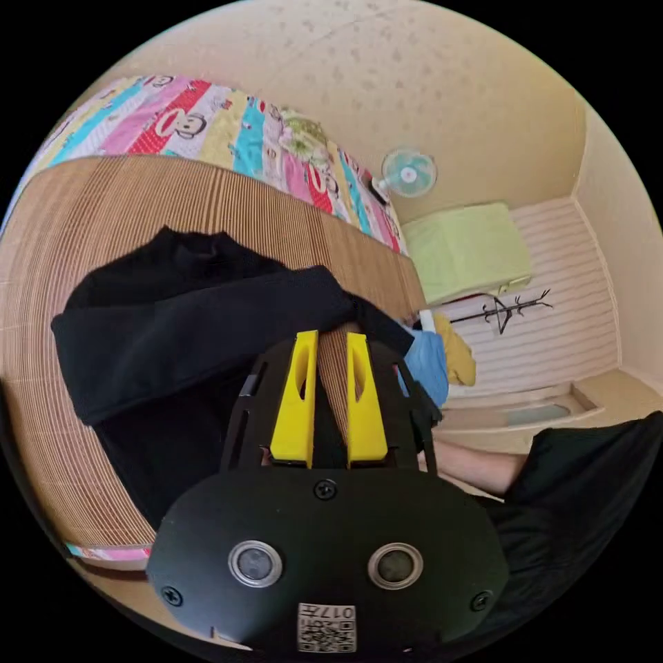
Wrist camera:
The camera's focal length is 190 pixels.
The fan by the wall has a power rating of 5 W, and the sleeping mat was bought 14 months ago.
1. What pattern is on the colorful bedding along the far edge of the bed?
Colored stripes with cartoon monkey faces
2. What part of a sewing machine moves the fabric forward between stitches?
The feed dogs
3. Based on this photo, what's the distance between the point at (257, 257) and the small fan at (408, 173)? Use cm. Answer in JSON.
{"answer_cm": 120}
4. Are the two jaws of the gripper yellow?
Yes, both of the gripper's jaws are yellow.
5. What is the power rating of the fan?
5 W
6. Along the camera's optical axis, how much farther is the point at (447, 309) than the point at (318, 173)? Use cm. Answer in JSON.
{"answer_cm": 135}
7. what is distance between the point at (395, 273) and the point at (447, 309)
Use cm. Answer in JSON.
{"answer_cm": 145}
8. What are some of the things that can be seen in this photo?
Black garment, bamboo-style mat, colorful bedding, fan, gripper, person's arm
